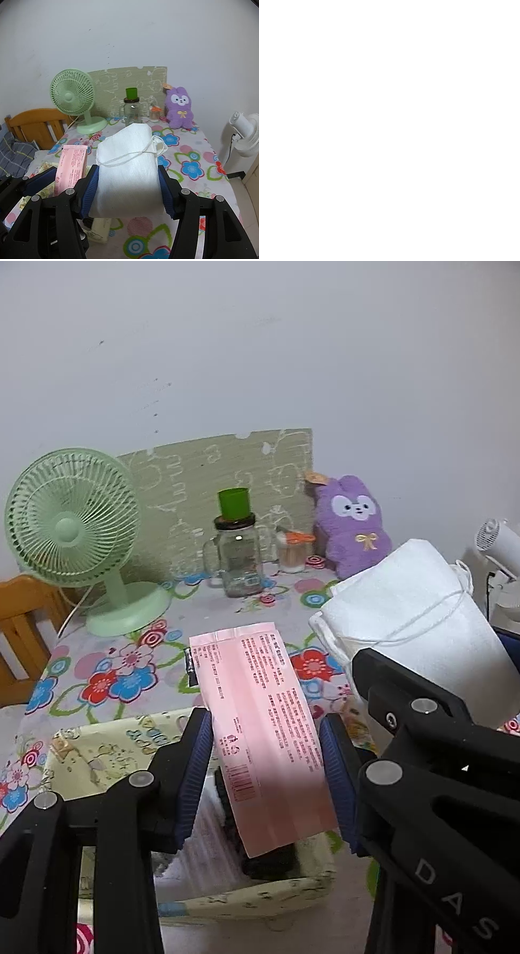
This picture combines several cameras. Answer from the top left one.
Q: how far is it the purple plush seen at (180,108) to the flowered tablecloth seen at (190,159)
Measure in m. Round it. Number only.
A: 0.26
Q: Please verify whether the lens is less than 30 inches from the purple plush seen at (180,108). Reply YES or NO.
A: YES
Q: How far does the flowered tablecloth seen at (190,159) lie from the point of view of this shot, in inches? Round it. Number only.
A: 15
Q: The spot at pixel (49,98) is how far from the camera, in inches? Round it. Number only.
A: 28
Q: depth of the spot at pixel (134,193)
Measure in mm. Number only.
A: 88
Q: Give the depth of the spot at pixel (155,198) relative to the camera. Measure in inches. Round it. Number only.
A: 3
